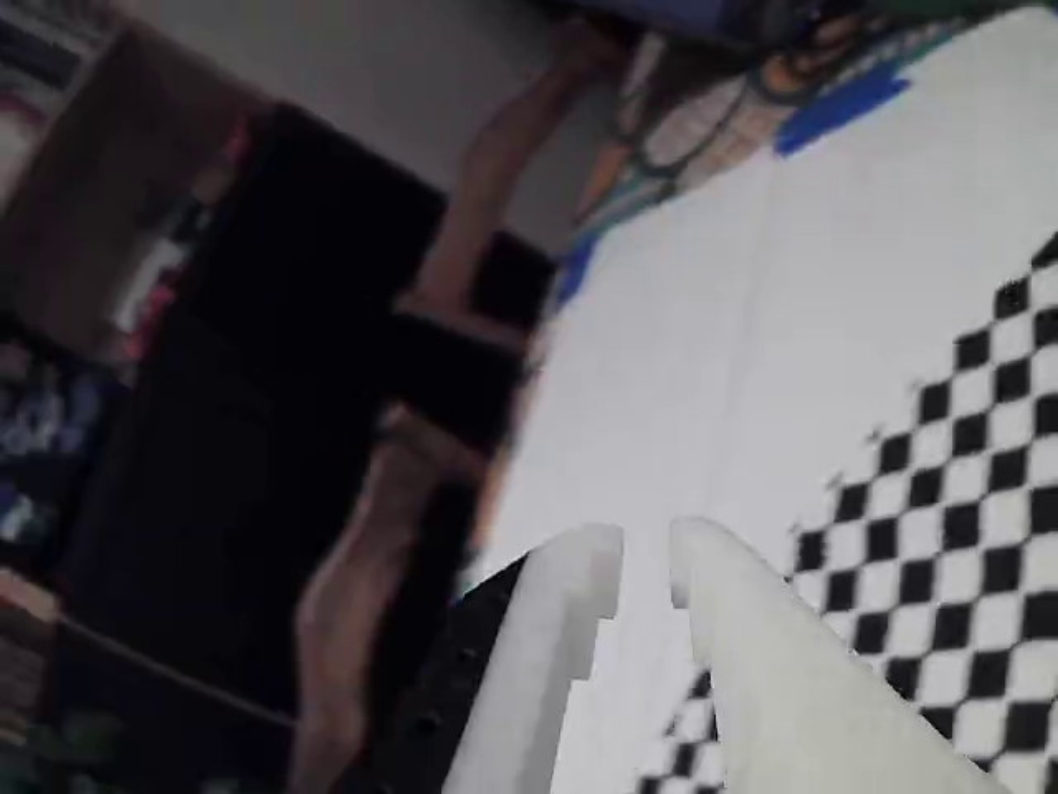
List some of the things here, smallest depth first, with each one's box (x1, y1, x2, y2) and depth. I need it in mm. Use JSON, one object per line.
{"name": "black and white checkered paper", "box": [638, 237, 1058, 794], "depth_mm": 306}
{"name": "white paper sheet", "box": [478, 8, 1058, 792], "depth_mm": 489}
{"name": "blue tape", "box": [774, 63, 911, 157], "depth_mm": 495}
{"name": "colorful patterned cloth", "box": [577, 20, 967, 240], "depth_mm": 632}

